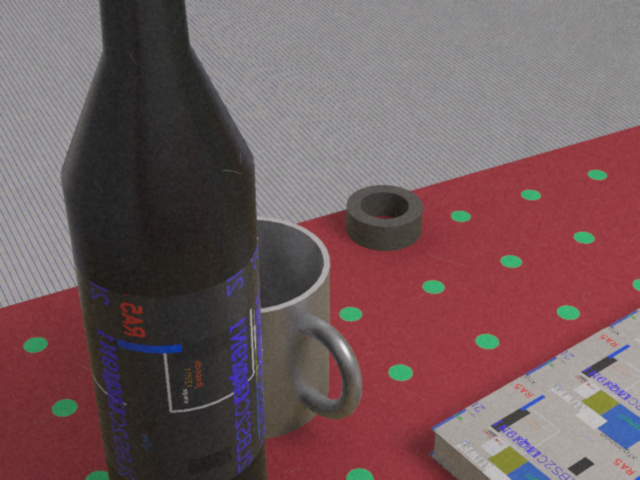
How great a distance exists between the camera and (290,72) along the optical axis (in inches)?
111.20

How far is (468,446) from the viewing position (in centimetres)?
53.4

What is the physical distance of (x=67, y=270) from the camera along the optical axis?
2118 mm

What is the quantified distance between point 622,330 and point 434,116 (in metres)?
2.056

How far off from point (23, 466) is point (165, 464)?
0.114 m

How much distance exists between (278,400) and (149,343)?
0.442 feet

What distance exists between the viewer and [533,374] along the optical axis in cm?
57.7

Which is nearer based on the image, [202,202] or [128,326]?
[202,202]

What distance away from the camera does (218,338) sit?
440 millimetres

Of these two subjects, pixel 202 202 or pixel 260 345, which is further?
pixel 260 345

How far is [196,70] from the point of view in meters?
0.400

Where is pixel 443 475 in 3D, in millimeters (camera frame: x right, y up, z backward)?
(62, -118, -544)

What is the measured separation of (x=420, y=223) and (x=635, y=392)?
195mm

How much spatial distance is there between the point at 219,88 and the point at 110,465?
2311 millimetres

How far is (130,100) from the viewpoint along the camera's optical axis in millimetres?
390

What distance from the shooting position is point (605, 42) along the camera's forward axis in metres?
2.976

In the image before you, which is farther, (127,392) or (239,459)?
(239,459)

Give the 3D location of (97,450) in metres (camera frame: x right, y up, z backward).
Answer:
(-0.114, -0.108, -0.558)

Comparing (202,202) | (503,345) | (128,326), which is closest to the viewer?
(202,202)

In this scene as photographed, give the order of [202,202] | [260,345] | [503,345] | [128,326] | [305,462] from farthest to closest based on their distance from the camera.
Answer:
[503,345]
[305,462]
[260,345]
[128,326]
[202,202]

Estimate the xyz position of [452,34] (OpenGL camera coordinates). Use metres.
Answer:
(0.368, 0.571, -3.018)

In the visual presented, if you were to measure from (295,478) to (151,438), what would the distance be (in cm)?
10.4

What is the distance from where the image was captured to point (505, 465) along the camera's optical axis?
52.4 cm
